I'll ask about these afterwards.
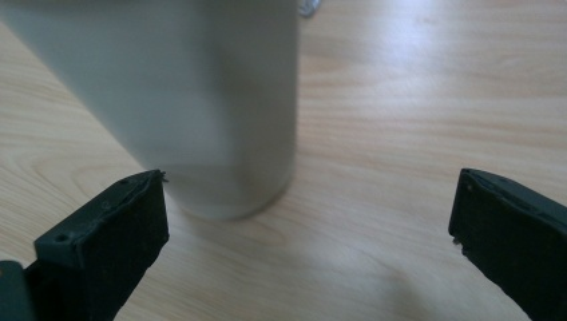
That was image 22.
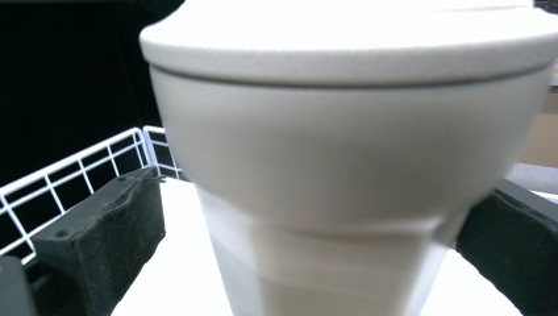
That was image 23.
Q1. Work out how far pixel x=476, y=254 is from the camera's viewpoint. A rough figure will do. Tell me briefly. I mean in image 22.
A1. Estimated at 0.08m.

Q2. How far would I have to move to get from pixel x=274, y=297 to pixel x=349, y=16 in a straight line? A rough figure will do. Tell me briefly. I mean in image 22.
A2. Estimated: 0.22m.

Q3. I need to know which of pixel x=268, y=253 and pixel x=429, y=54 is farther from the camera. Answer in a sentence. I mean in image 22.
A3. Pixel x=429, y=54 is further.

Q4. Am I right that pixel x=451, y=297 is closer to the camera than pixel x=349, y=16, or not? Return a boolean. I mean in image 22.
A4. true

